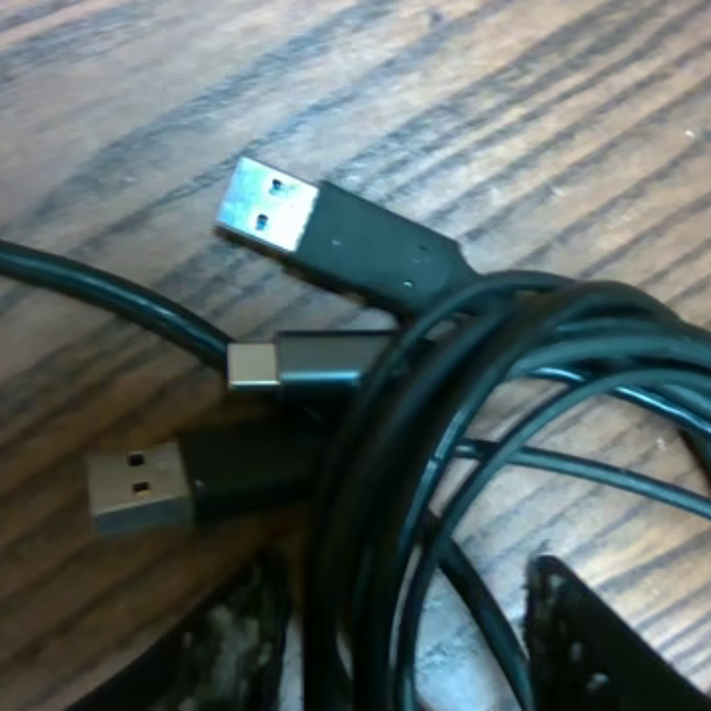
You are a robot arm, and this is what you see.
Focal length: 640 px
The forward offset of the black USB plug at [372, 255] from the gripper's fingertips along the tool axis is 3cm.
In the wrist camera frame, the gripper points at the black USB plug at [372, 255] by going up.
